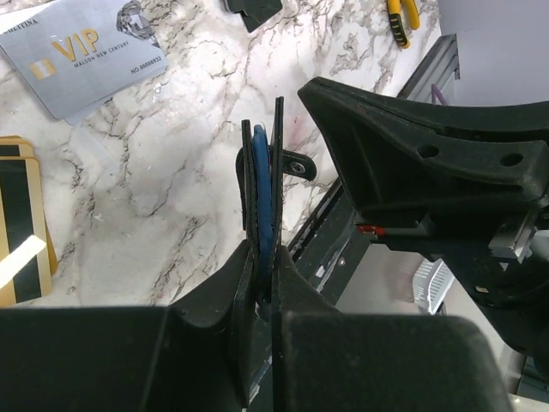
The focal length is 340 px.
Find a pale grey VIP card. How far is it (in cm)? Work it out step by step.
Location: (81, 51)
Opposite edges: (26, 79), (144, 17)
Size in pixels = sqrt((144 - 26)^2 + (79 - 17)^2) = 133 px
Real size ≈ 8.4 cm
Distance from the camera = focal length * real size / size in pixels = 340 * 8.4 / 133 = 21.5 cm
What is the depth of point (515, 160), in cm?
13.1
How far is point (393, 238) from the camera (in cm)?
18.7
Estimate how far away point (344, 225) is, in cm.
46.9
